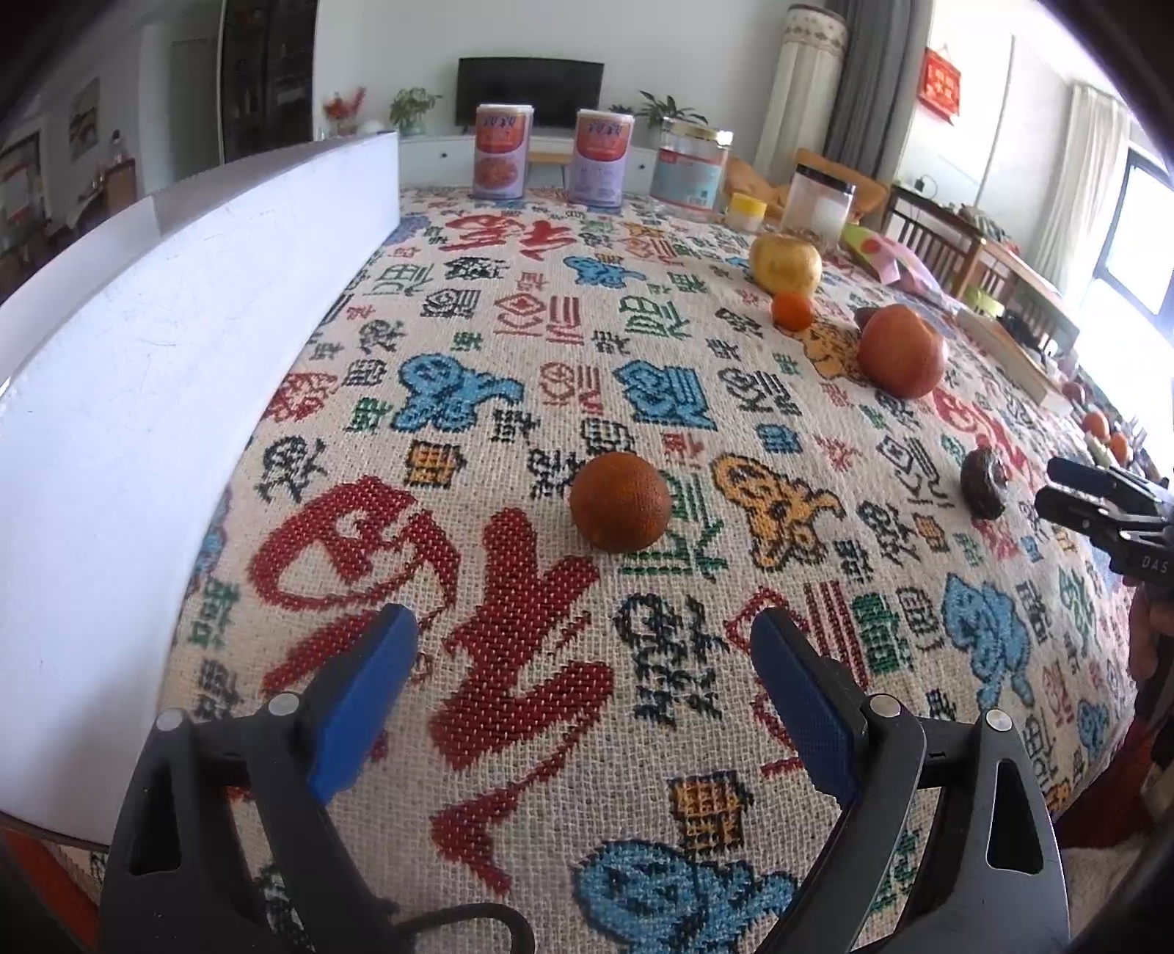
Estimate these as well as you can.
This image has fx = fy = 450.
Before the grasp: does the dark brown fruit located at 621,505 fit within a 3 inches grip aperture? yes
